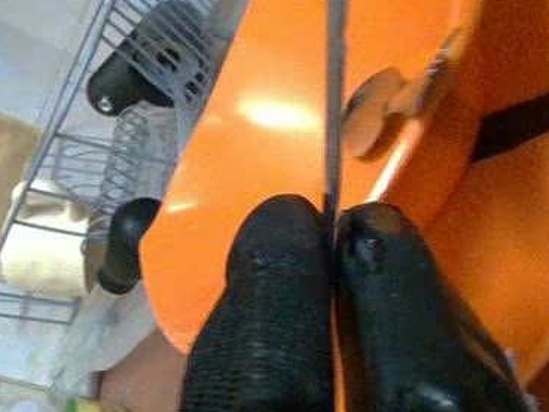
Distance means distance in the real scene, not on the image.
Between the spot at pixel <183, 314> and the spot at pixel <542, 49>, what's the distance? Approx. 15.2 centimetres
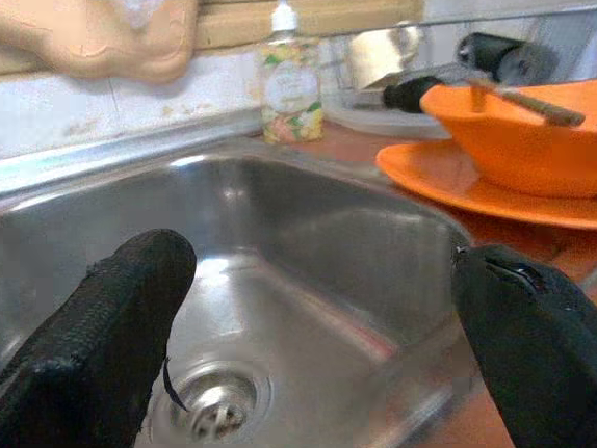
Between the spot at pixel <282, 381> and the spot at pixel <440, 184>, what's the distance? Approx. 22.5 centimetres
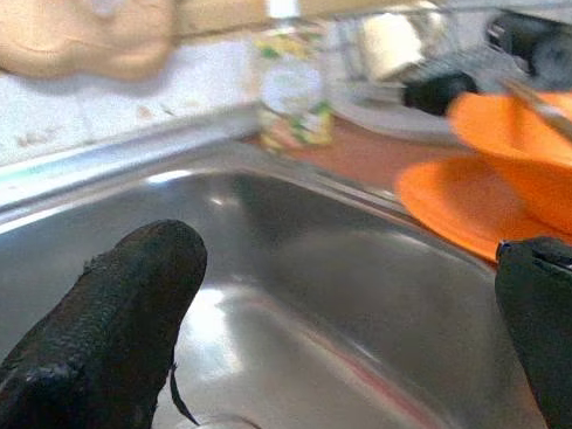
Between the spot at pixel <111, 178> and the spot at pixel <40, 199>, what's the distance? Approx. 6.5 centimetres
